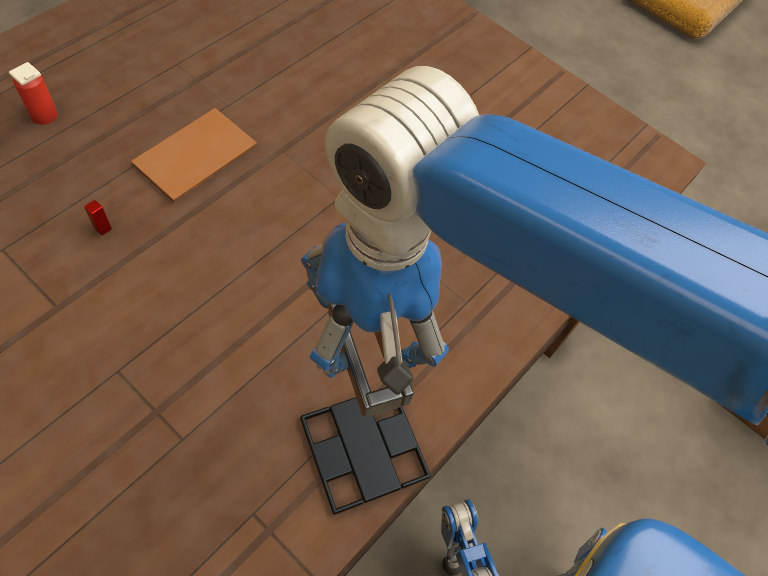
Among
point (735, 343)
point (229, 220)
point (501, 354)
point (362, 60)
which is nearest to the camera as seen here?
point (735, 343)

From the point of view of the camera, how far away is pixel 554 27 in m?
2.550

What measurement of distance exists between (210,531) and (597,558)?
0.472 m

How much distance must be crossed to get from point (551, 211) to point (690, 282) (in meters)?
0.069

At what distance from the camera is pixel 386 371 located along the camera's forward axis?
18.50 inches

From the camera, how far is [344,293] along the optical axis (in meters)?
0.507

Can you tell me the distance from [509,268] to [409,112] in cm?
10.2

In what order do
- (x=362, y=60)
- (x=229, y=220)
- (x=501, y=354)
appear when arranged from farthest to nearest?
(x=362, y=60) > (x=229, y=220) > (x=501, y=354)

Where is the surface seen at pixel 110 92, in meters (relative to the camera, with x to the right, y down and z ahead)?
(-0.486, -0.347, 1.206)

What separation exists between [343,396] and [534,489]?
35.32 inches

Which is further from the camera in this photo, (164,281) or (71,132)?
(71,132)

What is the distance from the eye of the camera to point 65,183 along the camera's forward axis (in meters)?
1.101

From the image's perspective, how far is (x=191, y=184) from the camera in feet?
3.651

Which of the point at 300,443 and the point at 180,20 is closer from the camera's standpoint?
the point at 300,443

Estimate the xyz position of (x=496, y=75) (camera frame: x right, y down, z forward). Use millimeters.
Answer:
(219, -414, 1325)

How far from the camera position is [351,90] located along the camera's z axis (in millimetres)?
1267

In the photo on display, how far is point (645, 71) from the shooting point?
2.478 metres

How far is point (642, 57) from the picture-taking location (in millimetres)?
2515

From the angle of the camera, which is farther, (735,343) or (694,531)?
(694,531)

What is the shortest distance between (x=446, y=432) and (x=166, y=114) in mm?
732

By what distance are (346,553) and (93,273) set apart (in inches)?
21.87

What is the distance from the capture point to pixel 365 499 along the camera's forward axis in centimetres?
88.8

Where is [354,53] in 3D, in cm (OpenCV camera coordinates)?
(-5.7, -45.4, 131.6)
